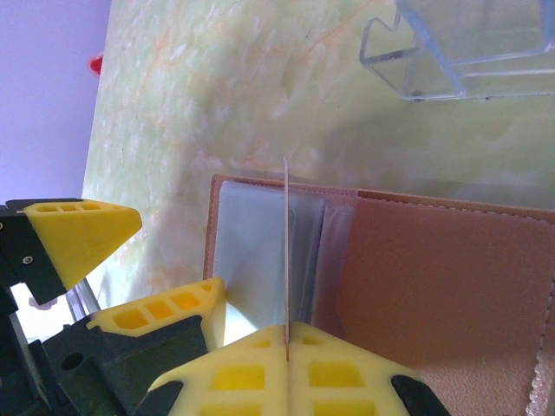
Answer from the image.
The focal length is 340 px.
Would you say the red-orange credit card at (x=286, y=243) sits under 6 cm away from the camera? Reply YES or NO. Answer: NO
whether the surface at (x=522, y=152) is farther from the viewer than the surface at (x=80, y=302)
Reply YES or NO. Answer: NO
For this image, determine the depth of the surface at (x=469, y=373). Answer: 8.7 cm
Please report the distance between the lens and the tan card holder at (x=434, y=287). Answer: 9.6 cm
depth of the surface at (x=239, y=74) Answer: 19.5 cm
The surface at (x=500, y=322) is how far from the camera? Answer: 8.3 cm
